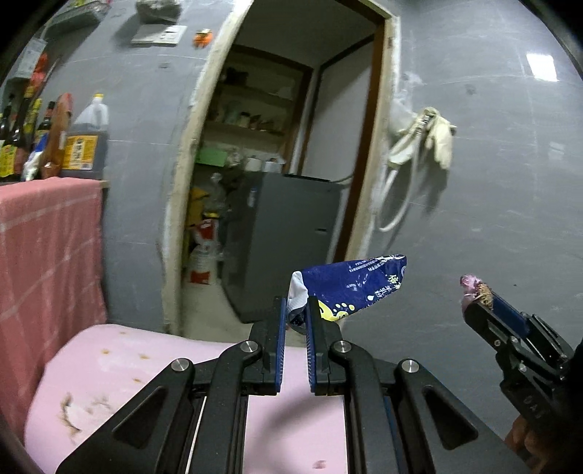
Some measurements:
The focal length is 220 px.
How far back from the lens is the spot at pixel [264, 98]? Reply in plain English.
=> The depth of the spot at pixel [264, 98] is 1.688 metres.
More than 0.2 metres between the camera and the crumpled blue snack wrapper at [355, 288]? (Y/N)
=> N
Quick one: depth of the grey cabinet at [284, 237]? Reply in plain English.
=> The distance between the lens and the grey cabinet at [284, 237] is 1.145 metres.
Let me check the distance from the pink table at [120, 368] to the grey cabinet at [284, 237]. Reply in plain English.
=> From the pink table at [120, 368] to the grey cabinet at [284, 237] it is 0.981 metres.
What's the z-distance of the open doorway at [292, 164] from the camera? Reply in plain English.
=> Measured from the camera, the open doorway at [292, 164] is 1.854 metres away.
What depth would a depth sensor at the camera report for the spot at pixel [413, 408]? Reply in plain English.
=> The z-distance from the camera to the spot at pixel [413, 408] is 0.043 metres.
